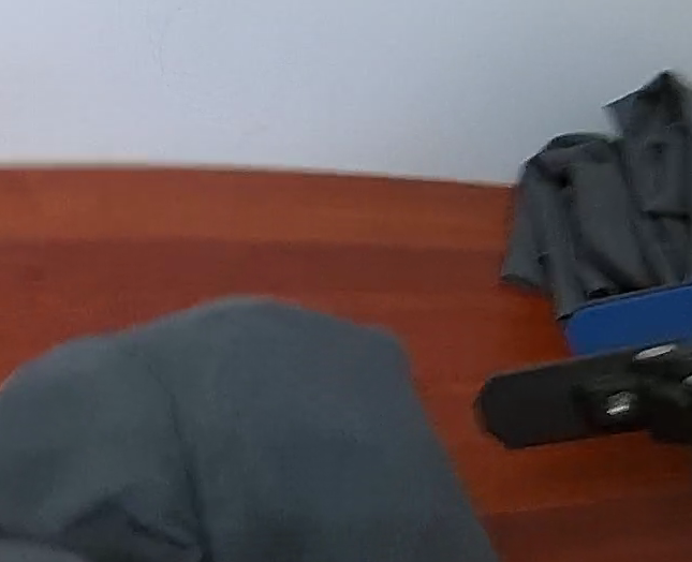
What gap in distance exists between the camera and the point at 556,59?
2.124ft

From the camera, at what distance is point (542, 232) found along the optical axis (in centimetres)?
62.2

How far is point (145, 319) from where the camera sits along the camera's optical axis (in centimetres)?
48.3

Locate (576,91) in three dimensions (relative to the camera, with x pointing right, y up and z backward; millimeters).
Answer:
(202, 170, -671)

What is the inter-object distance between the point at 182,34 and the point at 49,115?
0.118m

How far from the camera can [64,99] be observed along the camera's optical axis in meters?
0.569

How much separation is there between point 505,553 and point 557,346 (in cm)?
18.8

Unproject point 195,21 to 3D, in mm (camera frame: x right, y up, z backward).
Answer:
(-106, 193, -561)

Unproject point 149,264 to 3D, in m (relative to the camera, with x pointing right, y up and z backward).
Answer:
(-0.129, 0.013, -0.521)

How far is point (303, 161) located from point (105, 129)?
16.2cm

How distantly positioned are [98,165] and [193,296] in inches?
6.76

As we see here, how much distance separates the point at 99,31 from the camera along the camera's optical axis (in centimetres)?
54.4

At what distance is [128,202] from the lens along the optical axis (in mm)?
573

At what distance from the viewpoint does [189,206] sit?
1.916 feet

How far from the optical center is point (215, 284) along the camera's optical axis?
0.520 metres

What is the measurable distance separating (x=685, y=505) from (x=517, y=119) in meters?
0.359

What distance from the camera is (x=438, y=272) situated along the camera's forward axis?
0.587m

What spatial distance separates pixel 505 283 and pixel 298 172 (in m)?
0.193
